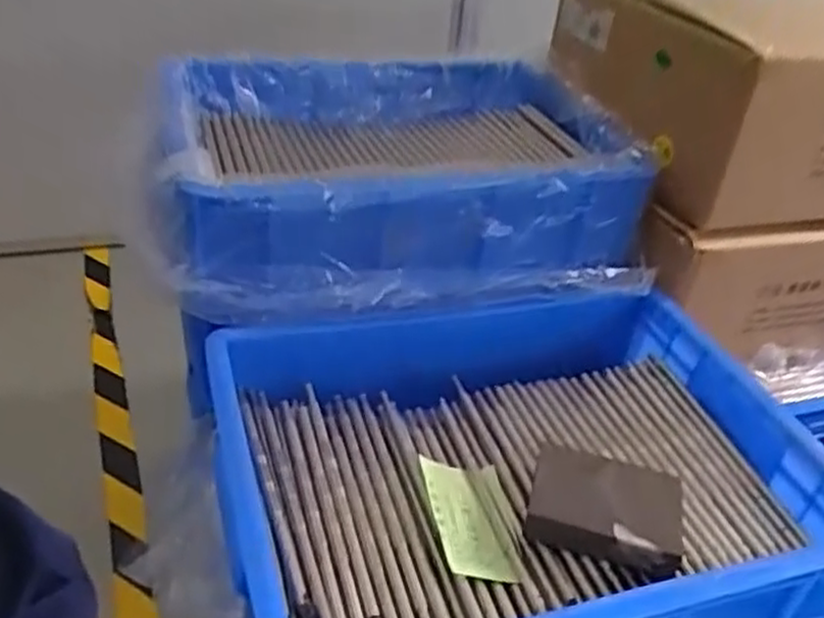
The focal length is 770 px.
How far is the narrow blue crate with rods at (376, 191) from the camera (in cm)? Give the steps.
Endpoints: (157, 172), (656, 172)
Real size ≈ 47.5 cm
Size in pixels = 656 − 157 = 499 px
Depth = focal length × real size ÷ size in pixels = 770 × 47.5 ÷ 499 = 73.3 cm
